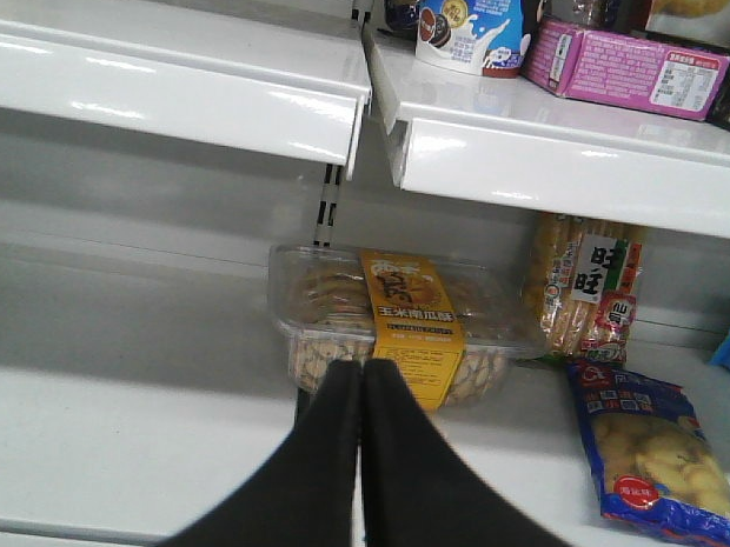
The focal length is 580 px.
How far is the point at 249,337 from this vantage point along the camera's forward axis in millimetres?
581

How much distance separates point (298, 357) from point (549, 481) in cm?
22.8

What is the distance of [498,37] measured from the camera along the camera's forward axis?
0.333 metres

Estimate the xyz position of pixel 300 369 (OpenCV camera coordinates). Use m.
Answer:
(-0.054, 0.082, 0.495)

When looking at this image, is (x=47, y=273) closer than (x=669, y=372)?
Yes

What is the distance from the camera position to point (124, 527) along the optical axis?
382 mm

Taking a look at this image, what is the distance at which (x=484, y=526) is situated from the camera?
0.065 metres

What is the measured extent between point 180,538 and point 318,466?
0.070ft

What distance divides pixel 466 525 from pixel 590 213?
0.655 feet

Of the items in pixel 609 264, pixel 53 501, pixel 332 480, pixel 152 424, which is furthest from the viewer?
pixel 609 264

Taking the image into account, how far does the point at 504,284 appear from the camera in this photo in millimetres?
586

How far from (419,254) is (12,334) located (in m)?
0.407

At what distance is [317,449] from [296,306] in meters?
0.405

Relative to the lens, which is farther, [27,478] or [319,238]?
[319,238]

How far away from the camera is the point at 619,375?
57.6 centimetres

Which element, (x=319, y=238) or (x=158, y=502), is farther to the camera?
(x=319, y=238)

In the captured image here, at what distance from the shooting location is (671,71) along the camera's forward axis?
12.20 inches

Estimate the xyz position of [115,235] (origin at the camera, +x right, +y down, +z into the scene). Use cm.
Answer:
(-27.3, -4.2, 64.3)

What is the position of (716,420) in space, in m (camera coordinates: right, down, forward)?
(0.356, 0.149, 0.600)

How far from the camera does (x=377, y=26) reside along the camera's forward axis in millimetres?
533

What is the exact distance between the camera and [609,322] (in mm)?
611

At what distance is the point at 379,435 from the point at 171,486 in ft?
1.229

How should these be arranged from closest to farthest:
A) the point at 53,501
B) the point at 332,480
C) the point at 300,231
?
1. the point at 332,480
2. the point at 53,501
3. the point at 300,231
